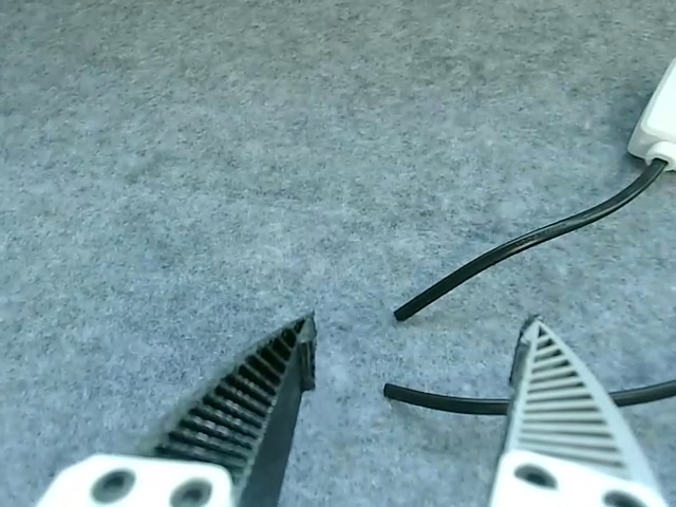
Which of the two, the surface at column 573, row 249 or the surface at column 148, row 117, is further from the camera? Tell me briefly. the surface at column 148, row 117
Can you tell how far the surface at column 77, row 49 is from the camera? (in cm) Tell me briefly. 32.4 cm.
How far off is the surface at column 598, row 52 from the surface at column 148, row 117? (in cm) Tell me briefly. Approximately 25.8 cm.
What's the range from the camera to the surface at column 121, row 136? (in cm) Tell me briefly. I'd say 27.3 cm.
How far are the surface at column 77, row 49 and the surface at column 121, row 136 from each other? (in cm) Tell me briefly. They're about 10.4 cm apart.
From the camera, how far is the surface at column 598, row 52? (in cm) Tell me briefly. 26.6 cm.
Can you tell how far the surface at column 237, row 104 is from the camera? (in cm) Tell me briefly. I'd say 27.7 cm.
